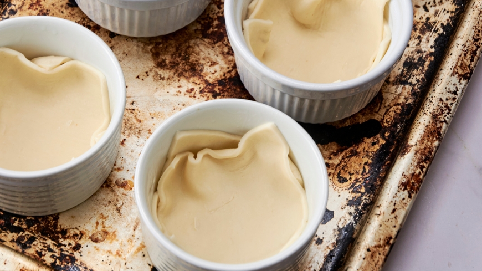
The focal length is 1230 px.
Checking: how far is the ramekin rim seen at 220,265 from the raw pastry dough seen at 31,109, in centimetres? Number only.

14.0

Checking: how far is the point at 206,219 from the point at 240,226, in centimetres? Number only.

1.7

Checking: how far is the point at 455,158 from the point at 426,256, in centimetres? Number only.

6.2

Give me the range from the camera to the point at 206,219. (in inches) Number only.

24.5

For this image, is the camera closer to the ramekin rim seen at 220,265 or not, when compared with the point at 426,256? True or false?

true

